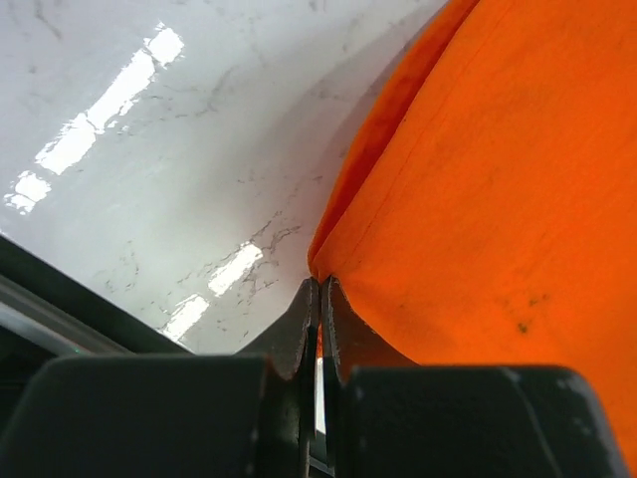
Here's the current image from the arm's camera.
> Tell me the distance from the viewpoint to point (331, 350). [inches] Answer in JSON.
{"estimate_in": 3.3}
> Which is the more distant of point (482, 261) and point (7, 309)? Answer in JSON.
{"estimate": "point (482, 261)"}
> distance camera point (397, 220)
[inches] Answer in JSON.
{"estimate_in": 8.6}
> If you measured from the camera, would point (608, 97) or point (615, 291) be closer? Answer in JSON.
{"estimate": "point (608, 97)"}
